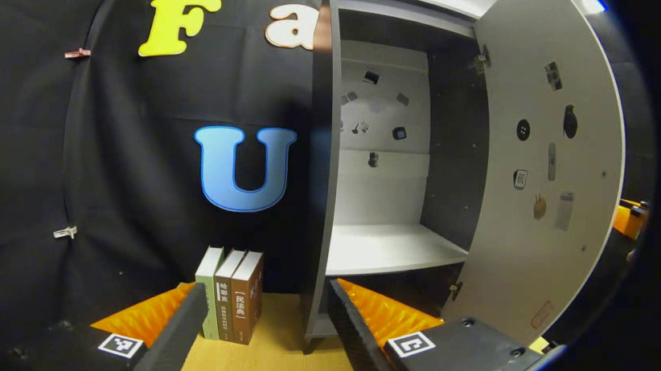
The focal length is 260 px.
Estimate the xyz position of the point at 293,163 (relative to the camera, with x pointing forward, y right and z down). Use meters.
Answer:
(0.861, -0.125, -0.085)

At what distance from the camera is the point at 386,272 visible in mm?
502

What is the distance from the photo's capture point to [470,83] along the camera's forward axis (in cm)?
55.7

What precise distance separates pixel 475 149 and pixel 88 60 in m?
1.246

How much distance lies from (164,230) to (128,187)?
8.40 inches

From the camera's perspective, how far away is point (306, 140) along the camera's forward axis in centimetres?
85.9

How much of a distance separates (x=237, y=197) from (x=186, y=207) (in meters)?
0.182

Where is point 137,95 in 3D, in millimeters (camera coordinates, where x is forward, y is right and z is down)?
(624, -623, -339)

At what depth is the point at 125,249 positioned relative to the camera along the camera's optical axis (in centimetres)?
67.1

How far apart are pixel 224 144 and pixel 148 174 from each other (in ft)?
0.938

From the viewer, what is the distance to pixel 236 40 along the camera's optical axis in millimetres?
710

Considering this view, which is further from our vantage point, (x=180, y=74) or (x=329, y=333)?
(x=180, y=74)

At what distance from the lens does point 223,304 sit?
20.22 inches

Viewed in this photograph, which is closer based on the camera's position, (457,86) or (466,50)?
(466,50)

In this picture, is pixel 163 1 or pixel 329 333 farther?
pixel 163 1

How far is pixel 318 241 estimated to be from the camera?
1.573 feet

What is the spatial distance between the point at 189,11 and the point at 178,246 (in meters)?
1.005

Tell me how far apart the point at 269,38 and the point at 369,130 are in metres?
0.506

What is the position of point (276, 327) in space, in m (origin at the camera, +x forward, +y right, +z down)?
(0.646, -0.128, 0.481)

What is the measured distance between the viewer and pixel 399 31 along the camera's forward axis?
546mm

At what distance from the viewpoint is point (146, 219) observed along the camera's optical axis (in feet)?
2.315
